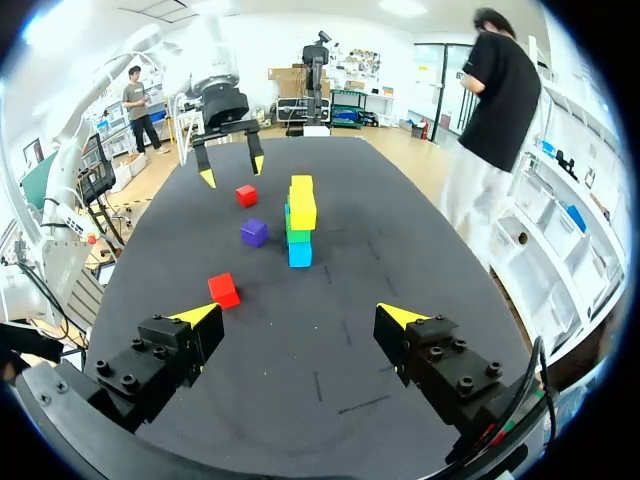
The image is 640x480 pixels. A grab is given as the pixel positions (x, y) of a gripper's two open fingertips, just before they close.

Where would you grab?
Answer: [[282, 212], [319, 212]]

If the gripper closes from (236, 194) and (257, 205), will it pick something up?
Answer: Yes

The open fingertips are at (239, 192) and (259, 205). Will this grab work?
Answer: Yes

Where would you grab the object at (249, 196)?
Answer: [[229, 201], [264, 196]]

